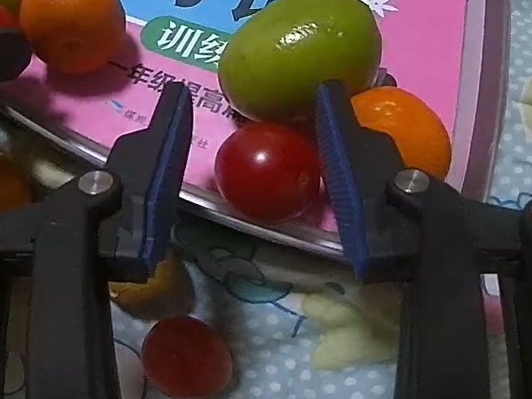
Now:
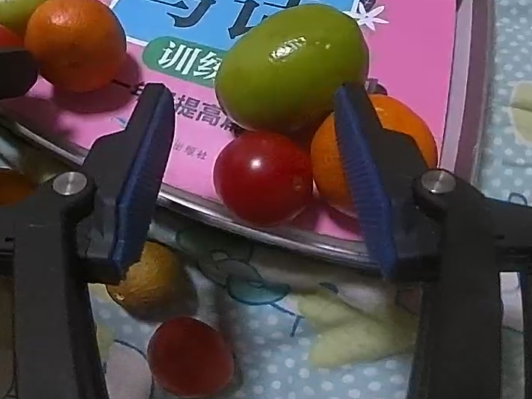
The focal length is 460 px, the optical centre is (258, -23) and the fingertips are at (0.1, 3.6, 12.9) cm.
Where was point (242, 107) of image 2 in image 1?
[246, 94]
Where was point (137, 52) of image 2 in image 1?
[136, 32]
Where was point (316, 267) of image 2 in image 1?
[322, 266]
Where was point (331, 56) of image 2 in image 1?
[340, 44]
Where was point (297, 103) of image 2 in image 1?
[303, 92]
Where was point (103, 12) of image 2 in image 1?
out of view
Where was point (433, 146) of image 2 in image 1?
[445, 140]
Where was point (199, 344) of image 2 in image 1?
[196, 344]
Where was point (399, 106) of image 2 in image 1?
[410, 98]
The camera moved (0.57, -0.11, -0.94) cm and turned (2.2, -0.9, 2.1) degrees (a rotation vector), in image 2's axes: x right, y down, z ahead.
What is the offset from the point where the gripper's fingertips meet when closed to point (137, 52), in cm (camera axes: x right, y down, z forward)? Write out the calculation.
Match in image 1: (136, 32)
Lens distortion: small
With the camera's turn undone = (136, 32) rotated by (-2.2, 0.9, -2.1) degrees = (145, 54)
Parallax in x = 145 − 137 = 8 px, too small to triangulate
Depth by eye ≈ 19.8 cm
Right of the camera ≈ -5.4 cm
Down from the camera ≈ 3.4 cm
Offset = (right, down, depth) − fingertips = (-5.4, 3.4, 19.8) − (0.1, 3.6, 12.9) = (-5.5, -0.2, 6.9) cm
If I closed now, would that point be between the fingertips? no
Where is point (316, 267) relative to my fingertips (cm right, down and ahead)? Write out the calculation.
Match in image 1: (322, 266)
Lens distortion: too large to triangulate
Depth by eye ≈ 11.7 cm
Right of the camera ≈ 1.7 cm
Down from the camera ≈ 8.7 cm
Offset = (right, down, depth) − fingertips = (1.7, 8.7, 11.7) − (0.1, 3.6, 12.9) = (1.6, 5.1, -1.2) cm
If I closed now, would that point be between the fingertips? no
